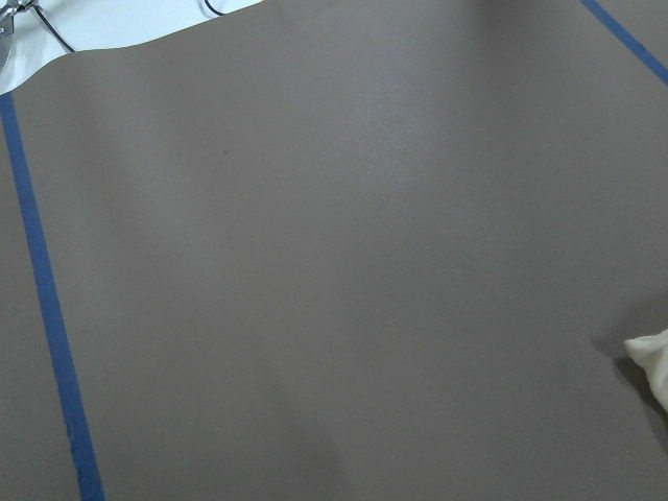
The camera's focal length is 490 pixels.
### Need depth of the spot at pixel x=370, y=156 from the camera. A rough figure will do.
296 mm

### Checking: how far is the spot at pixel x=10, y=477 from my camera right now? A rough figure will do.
226 mm

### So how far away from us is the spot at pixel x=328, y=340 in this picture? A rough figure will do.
248 mm

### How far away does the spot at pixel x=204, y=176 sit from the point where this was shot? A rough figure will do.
294 mm

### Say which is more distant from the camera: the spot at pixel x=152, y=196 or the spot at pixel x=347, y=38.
the spot at pixel x=347, y=38

